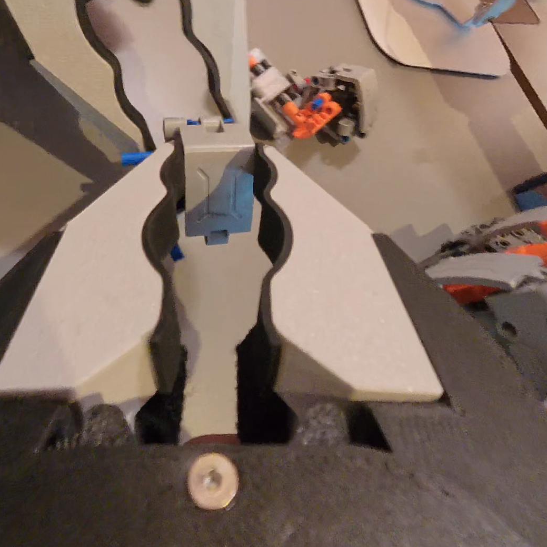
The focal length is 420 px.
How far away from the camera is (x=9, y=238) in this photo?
169mm

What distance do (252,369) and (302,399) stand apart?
0.446 feet

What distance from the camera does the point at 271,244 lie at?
10.9 cm

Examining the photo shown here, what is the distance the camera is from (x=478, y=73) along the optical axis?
1.238ft

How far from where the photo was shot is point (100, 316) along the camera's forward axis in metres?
0.073

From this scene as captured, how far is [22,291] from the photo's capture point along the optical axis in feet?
0.245

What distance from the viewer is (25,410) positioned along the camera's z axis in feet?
0.200

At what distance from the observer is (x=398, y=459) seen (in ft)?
0.197

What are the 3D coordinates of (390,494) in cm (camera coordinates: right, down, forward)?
(1.2, 2.4, 5.7)

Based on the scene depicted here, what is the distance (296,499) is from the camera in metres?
0.055

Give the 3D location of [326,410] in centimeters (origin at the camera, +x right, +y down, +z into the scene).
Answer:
(0.6, 1.8, 6.7)

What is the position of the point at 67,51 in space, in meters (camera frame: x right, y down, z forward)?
(-0.068, -0.073, 0.120)

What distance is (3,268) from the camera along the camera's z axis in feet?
0.545
